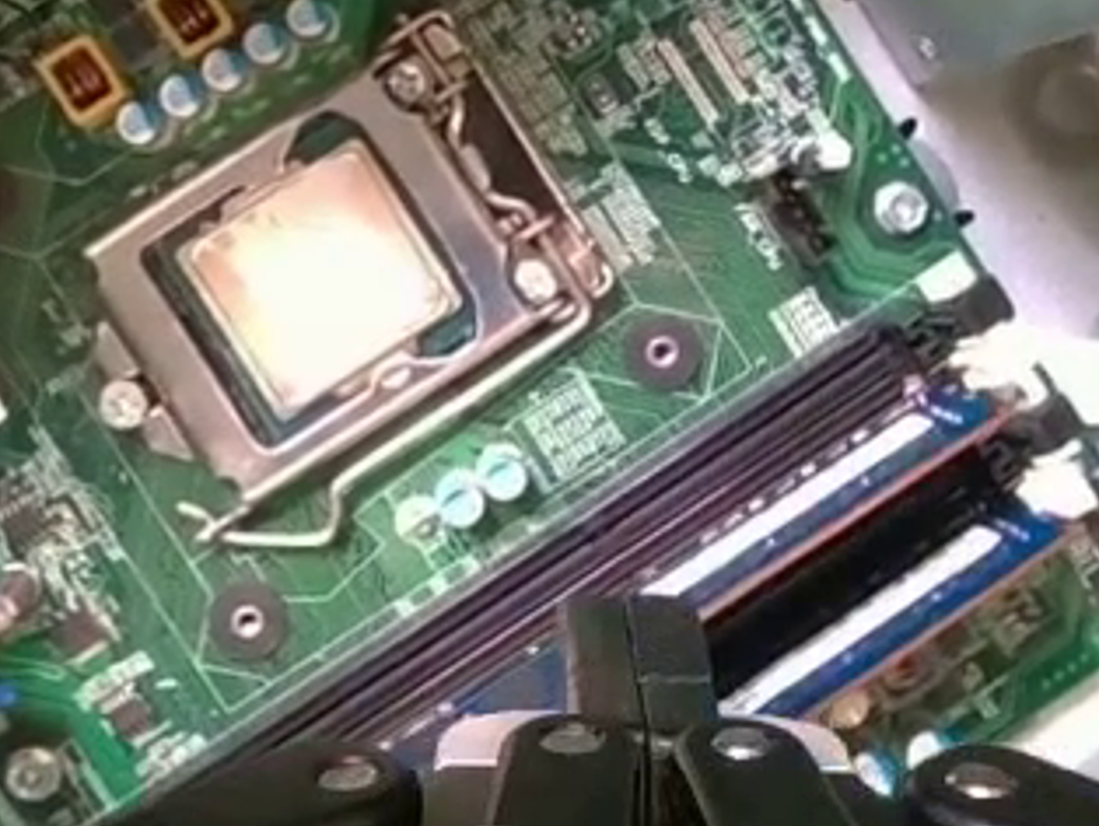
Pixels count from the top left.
Quick one: the square processor socket at pixel column 383, row 260 wider than 88 millimeters? True or false?
Answer: false
Hey, the place where the green motherboard at pixel column 365, row 138 is: how would the square processor socket at pixel column 383, row 260 have to move to get there, in the camera's left/right, up/down and forward/back? Give it in mm.
Answer: left 3 / up 18 / forward 1
